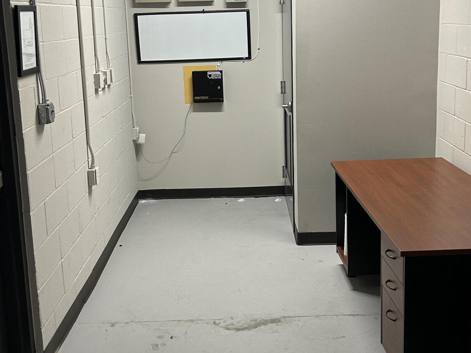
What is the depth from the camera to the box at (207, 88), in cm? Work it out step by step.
Edges: (207, 70), (207, 103)
Physical size parallel to the image plane ≈ 31.4 cm
Size in the image = 103 − 70 = 33 px
Focal length ≈ 620 px
Distance from the camera = focal length × physical size ÷ size in the image = 620 × 31.4 ÷ 33 = 589.9 cm
